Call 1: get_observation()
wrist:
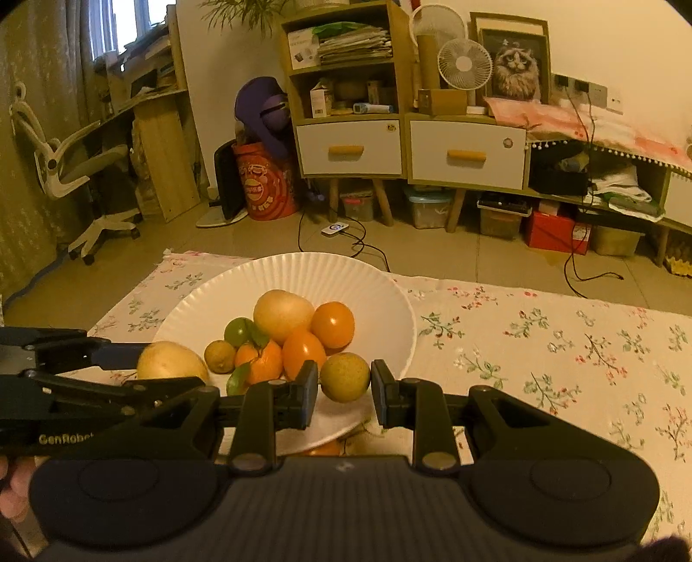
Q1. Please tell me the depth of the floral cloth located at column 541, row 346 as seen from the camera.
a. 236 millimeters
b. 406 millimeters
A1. a

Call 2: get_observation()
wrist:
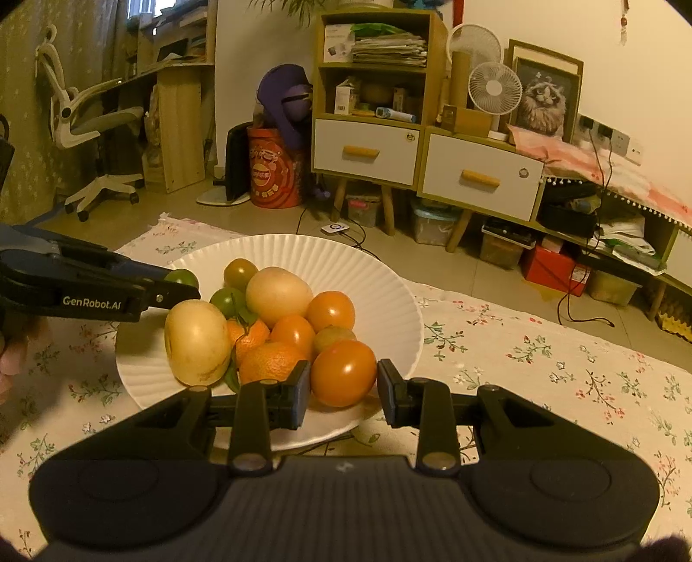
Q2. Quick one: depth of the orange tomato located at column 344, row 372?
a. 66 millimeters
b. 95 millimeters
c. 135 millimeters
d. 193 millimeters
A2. c

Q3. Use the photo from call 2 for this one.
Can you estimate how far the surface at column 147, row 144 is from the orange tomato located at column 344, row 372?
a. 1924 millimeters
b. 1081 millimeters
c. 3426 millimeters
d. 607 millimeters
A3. a

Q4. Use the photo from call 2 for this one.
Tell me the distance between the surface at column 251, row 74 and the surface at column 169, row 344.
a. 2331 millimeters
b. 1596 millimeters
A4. b

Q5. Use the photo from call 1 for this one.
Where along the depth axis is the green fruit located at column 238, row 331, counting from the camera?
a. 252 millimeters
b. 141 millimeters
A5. a

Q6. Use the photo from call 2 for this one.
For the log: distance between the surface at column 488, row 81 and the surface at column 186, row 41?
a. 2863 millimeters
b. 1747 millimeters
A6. b

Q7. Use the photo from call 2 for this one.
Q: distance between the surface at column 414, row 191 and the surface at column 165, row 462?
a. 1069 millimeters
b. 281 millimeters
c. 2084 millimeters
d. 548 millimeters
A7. a

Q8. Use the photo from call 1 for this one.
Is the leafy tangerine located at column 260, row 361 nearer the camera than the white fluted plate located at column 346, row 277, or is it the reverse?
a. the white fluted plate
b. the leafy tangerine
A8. b

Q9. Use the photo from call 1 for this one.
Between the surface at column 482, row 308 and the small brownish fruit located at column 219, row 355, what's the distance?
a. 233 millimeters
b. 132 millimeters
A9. a

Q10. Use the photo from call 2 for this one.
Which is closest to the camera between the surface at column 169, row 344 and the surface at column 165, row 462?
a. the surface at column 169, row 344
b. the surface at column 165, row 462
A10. b

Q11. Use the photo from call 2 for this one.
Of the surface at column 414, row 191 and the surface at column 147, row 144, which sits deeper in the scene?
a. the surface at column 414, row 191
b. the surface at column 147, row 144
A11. b

